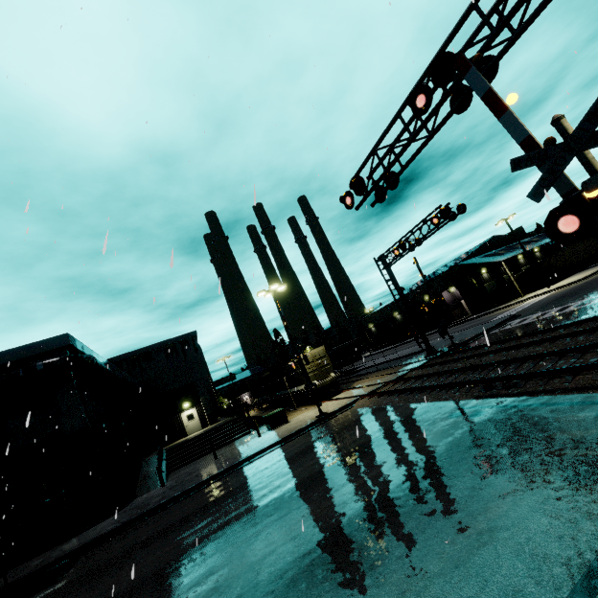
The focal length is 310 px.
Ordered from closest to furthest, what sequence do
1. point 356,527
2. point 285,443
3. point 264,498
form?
point 356,527 < point 264,498 < point 285,443

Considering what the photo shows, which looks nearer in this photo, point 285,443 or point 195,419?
point 285,443

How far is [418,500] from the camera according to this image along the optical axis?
20.2 ft

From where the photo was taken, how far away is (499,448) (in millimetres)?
6783

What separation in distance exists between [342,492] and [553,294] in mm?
34027

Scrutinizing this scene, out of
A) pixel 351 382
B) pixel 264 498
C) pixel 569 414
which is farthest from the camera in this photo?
pixel 351 382

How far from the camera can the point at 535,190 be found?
5.78m

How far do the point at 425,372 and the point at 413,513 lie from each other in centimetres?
1440

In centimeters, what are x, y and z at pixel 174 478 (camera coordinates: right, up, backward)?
(-794, -1152, -1956)

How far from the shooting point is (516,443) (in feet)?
21.9

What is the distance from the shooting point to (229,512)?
10.1m

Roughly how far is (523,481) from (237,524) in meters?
7.47

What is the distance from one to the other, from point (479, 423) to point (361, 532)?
185 inches

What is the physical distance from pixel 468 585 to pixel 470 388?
8681 millimetres

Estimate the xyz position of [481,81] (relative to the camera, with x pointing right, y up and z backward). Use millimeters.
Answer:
(3657, 4340, -6164)

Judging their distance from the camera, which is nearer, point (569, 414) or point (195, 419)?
point (569, 414)

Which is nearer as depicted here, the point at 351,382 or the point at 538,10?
the point at 538,10

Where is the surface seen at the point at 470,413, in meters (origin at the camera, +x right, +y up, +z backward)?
(5.29, -3.56, -9.50)

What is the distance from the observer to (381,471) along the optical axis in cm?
820

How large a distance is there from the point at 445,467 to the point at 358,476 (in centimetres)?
249

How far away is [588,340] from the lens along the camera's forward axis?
37.0 ft

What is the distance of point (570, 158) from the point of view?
521 centimetres

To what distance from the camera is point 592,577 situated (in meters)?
3.28
